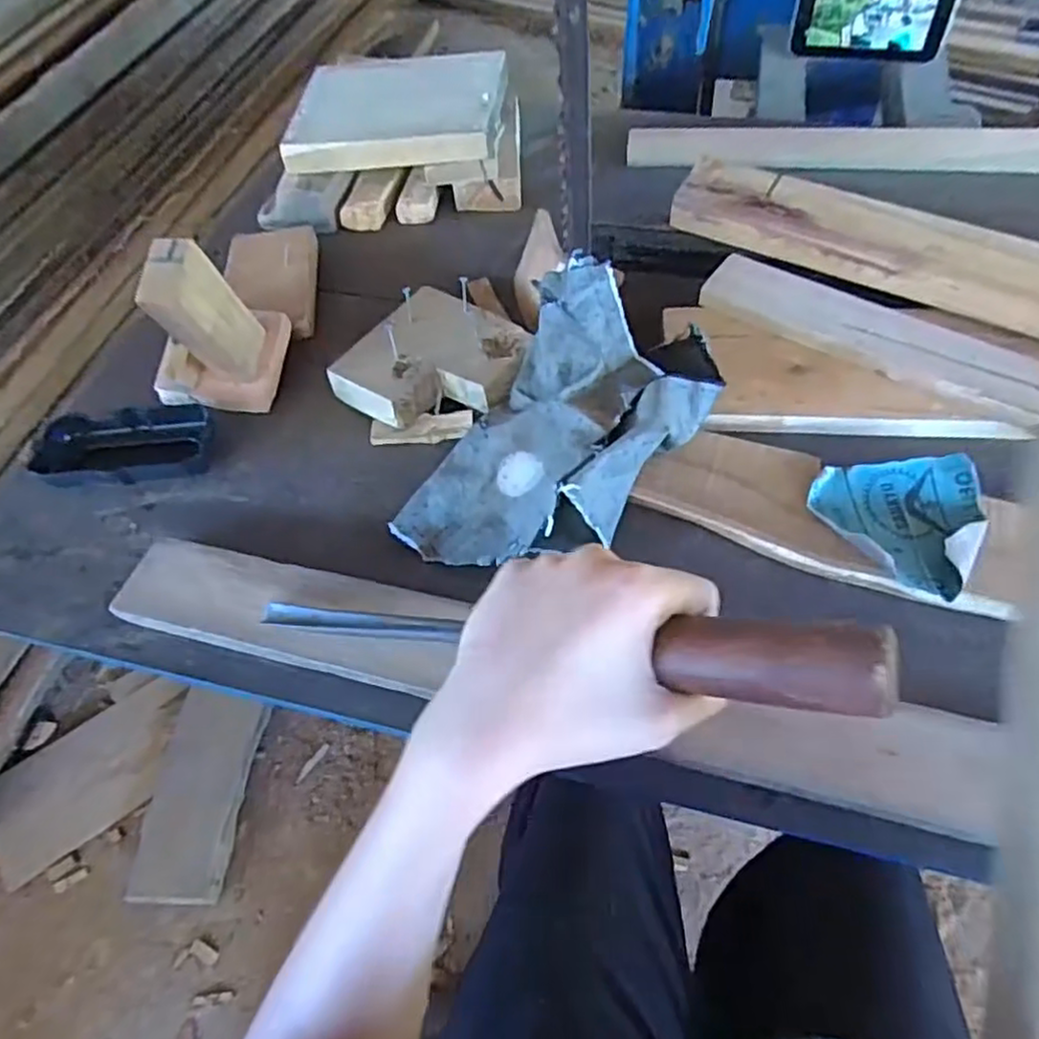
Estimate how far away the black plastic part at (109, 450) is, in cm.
44.9
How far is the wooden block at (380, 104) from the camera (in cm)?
59.4
